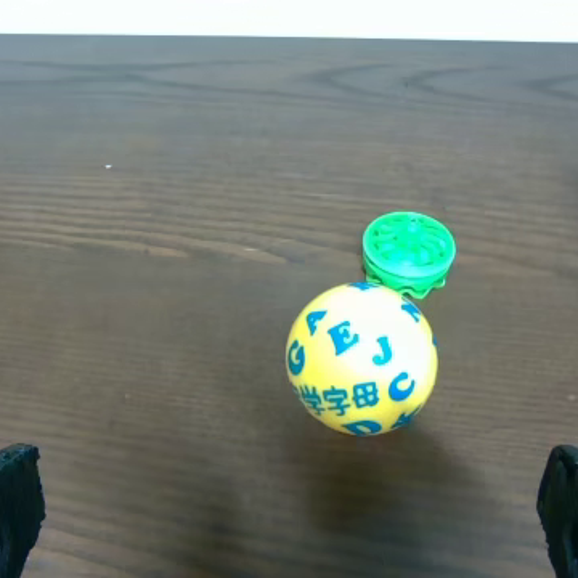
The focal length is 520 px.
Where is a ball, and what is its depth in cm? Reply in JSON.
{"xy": [360, 342], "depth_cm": 20.0}
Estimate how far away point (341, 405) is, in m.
0.204
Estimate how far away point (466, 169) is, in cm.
38.1
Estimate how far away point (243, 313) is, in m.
0.292
